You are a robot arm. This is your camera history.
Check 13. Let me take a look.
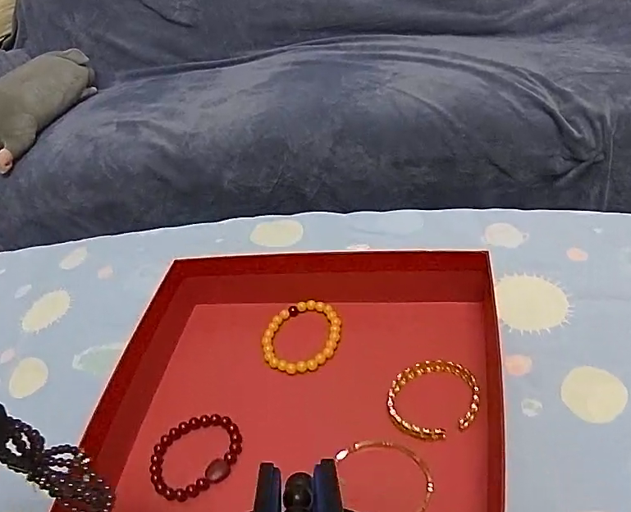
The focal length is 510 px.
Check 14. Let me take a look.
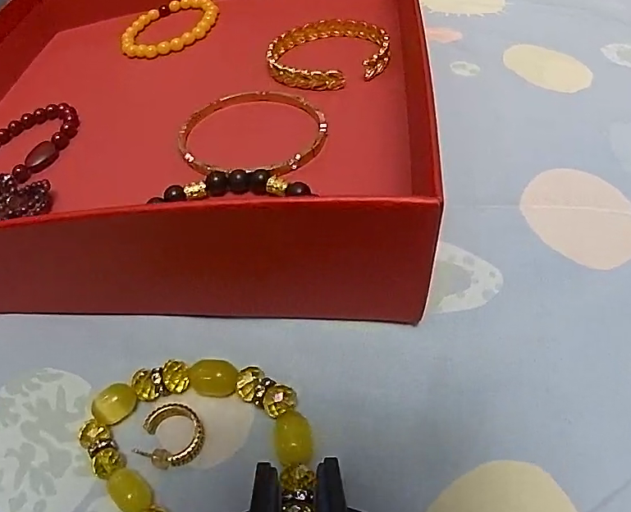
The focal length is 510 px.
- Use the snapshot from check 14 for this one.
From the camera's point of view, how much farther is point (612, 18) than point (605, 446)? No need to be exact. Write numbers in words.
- Sixteen centimetres.
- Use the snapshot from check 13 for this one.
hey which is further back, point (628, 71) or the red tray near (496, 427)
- Point (628, 71).
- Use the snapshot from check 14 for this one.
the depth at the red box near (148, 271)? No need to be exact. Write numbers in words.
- Thirteen centimetres.
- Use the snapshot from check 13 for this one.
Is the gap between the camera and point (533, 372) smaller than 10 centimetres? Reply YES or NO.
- NO.
